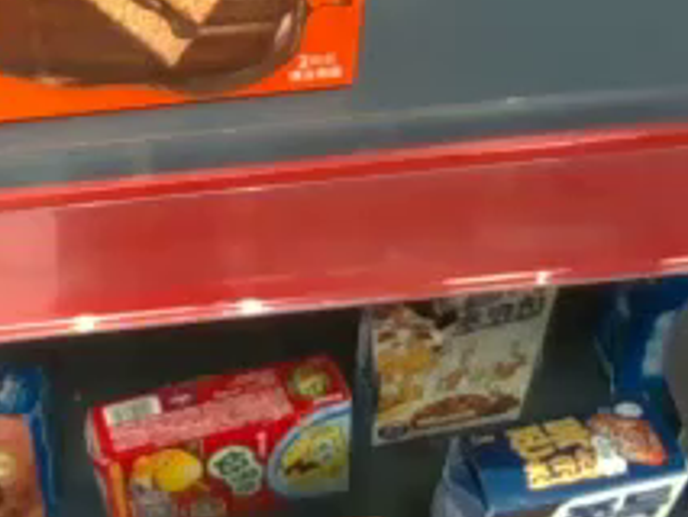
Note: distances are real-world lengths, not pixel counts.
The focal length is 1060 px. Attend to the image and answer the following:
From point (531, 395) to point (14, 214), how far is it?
0.482 m

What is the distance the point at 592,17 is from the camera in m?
0.323

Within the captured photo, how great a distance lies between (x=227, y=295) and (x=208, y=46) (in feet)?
0.203

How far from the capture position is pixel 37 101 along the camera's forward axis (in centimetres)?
26.5

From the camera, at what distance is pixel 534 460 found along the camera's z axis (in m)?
0.508

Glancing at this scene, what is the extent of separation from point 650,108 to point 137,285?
0.141m

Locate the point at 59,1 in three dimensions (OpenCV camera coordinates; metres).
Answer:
(-0.066, -0.059, 0.248)

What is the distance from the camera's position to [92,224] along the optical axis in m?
0.261

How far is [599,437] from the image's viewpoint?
0.521 meters

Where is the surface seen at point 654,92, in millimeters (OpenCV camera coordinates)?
(79, -42, 301)

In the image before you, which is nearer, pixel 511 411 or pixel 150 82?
pixel 150 82

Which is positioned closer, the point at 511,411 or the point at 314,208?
the point at 314,208

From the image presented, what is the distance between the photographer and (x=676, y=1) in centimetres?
33.4

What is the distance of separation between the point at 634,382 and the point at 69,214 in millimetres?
480

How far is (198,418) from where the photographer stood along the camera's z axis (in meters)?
0.573

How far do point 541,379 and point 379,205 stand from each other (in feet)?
1.433

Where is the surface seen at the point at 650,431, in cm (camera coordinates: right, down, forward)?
(14.3, 8.3, 52.9)

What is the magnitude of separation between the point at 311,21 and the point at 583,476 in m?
0.307

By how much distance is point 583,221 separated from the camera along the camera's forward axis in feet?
0.965

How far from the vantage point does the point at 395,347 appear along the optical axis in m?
0.595
